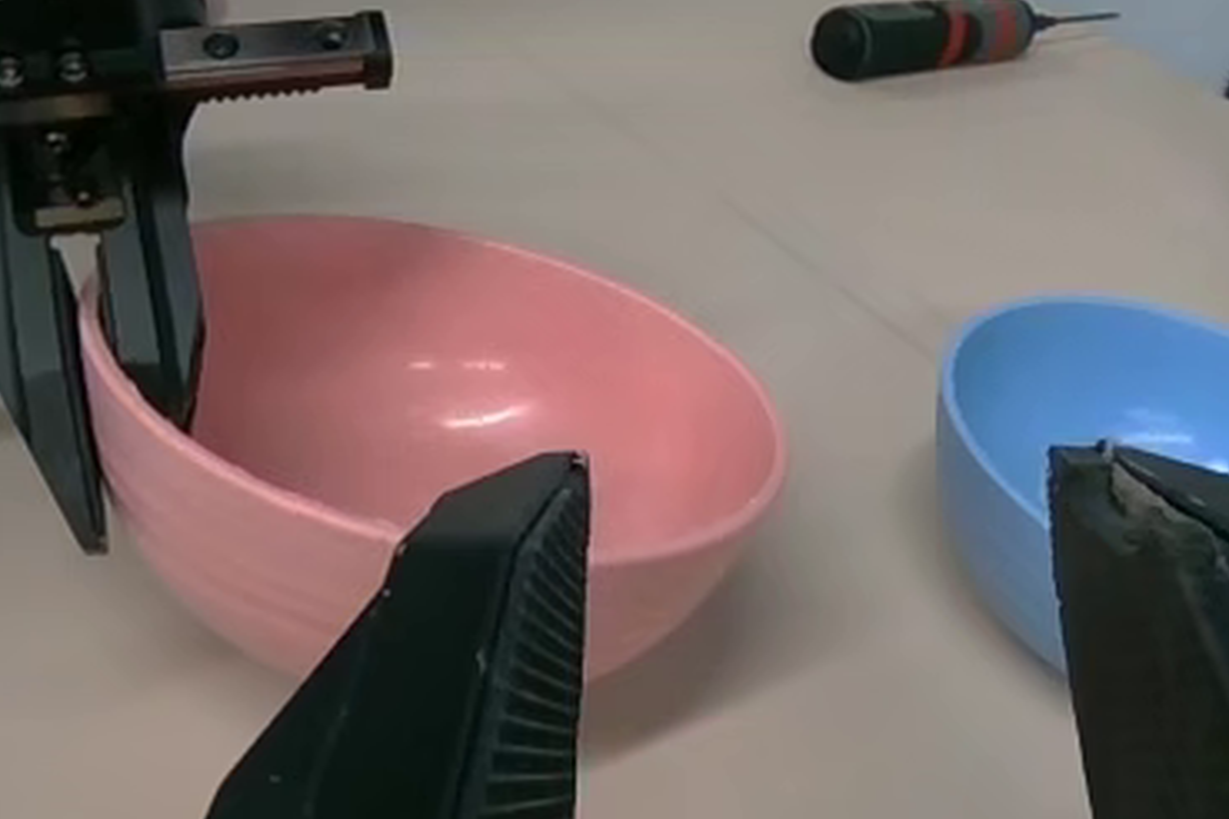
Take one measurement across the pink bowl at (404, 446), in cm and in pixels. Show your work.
Real size: about 13.1 cm
Endpoints: (98, 440), (784, 455)
Size in the image = sqrt((784 - 98)^2 + (455 - 440)^2) = 686 px
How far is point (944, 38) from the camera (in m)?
0.64
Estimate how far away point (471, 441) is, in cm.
31.6
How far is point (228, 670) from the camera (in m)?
0.25
